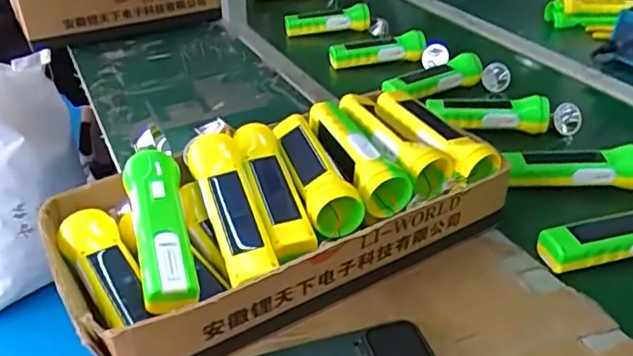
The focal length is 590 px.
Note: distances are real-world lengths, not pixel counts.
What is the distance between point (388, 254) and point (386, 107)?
20.8cm

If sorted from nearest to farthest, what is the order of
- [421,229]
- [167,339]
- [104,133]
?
[167,339] < [421,229] < [104,133]

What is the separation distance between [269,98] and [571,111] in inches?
17.38

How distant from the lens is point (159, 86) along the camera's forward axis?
0.95 meters

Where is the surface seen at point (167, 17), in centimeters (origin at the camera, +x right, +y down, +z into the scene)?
(-29.7, -32.2, 117.4)

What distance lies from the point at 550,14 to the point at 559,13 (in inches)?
0.61

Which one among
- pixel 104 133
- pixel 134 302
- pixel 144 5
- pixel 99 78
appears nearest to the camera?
pixel 134 302

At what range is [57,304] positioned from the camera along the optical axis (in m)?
1.48

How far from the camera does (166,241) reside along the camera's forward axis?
0.48m

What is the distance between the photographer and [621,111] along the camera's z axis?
1070mm

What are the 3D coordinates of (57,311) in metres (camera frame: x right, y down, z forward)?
(-0.651, 0.336, 1.476)

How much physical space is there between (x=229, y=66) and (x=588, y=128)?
69.1 cm

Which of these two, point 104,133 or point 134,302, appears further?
point 104,133

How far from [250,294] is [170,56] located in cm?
71.9

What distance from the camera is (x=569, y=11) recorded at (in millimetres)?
1161

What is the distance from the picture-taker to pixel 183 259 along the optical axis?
486 millimetres

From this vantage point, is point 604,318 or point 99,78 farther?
point 99,78

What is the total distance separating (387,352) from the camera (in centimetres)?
47.8

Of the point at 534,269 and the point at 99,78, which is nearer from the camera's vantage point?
the point at 534,269

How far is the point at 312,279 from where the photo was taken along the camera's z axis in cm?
49.4

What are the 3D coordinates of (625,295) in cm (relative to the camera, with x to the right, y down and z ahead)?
(34.1, 13.0, 65.0)

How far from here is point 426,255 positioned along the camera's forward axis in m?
0.58

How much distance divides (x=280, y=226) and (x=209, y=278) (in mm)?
80
